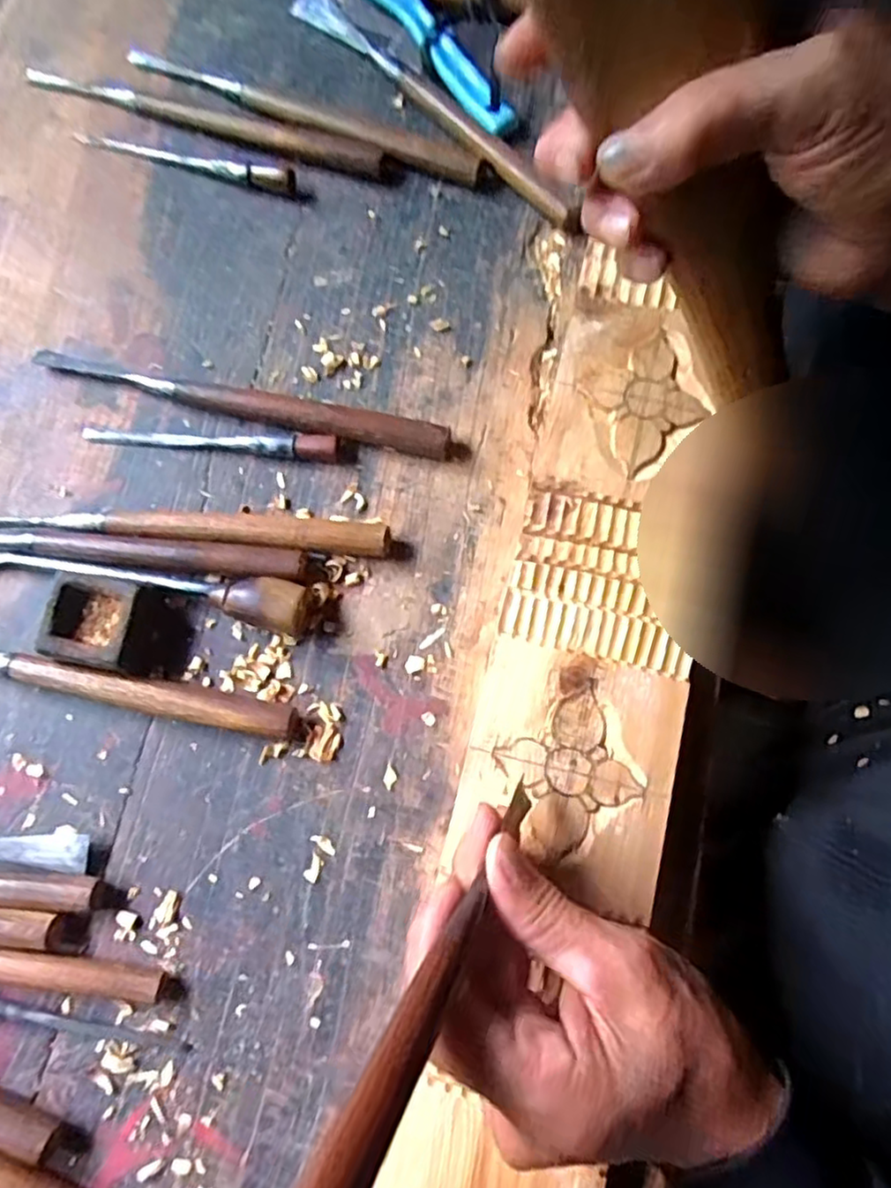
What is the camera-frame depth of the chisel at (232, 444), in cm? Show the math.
Edges: (83, 430), (340, 451)
Physical size across the view: about 15.1 cm
Size in the image = sqrt((340 - 83)^2 + (451 - 430)^2) = 258 px
Focal length: about 680 px
Depth = focal length * physical size / size in the image = 680 * 15.1 / 258 = 39.8 cm
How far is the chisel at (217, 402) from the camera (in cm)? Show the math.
Edges: (34, 357), (450, 444)
Physical size across the view: about 25.0 cm
Size in the image = sqrt((450 - 34)^2 + (444 - 357)^2) = 425 px
Depth = focal length * physical size / size in the image = 680 * 25.0 / 425 = 40.0 cm
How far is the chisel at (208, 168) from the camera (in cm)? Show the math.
Edges: (78, 141), (296, 176)
Physical size across the view: about 14.4 cm
Size in the image = sqrt((296 - 78)^2 + (176 - 141)^2) = 221 px
Depth = focal length * physical size / size in the image = 680 * 14.4 / 221 = 44.3 cm
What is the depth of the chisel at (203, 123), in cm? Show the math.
Edges: (25, 73), (384, 167)
Physical size across the view: about 24.5 cm
Size in the image = sqrt((384 - 25)^2 + (167 - 73)^2) = 371 px
Depth = focal length * physical size / size in the image = 680 * 24.5 / 371 = 44.9 cm
